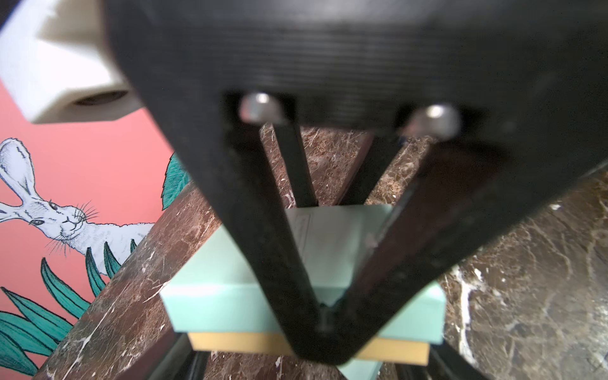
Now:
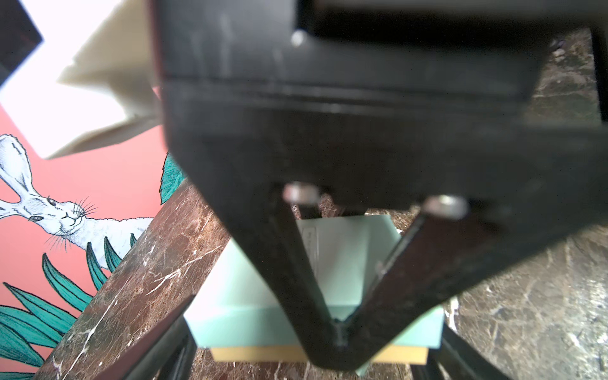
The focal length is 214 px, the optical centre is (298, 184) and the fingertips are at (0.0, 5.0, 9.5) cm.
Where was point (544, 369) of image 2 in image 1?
out of view
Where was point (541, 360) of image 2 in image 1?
out of view
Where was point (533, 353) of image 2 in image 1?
[555, 375]
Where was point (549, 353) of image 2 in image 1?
[574, 375]
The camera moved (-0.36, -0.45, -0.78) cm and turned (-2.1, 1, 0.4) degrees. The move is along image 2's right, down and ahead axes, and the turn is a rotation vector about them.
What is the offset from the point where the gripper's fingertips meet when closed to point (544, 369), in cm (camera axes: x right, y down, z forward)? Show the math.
Match in image 1: out of view, so can't triangulate
Depth by eye ≈ 15.5 cm
Right of the camera ≈ 17.9 cm
Down from the camera ≈ 12.6 cm
Offset = (right, down, depth) − fingertips = (17.9, 12.6, 15.5) − (0.0, 5.0, 9.5) = (17.9, 7.6, 6.0) cm
Between the fingers? no
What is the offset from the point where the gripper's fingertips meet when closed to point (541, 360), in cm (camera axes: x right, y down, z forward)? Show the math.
Match in image 1: out of view, so can't triangulate
Depth by eye ≈ 15.7 cm
Right of the camera ≈ 17.9 cm
Down from the camera ≈ 12.2 cm
Offset = (right, down, depth) − fingertips = (17.9, 12.2, 15.7) − (0.0, 5.0, 9.5) = (17.9, 7.2, 6.2) cm
Between the fingers? no
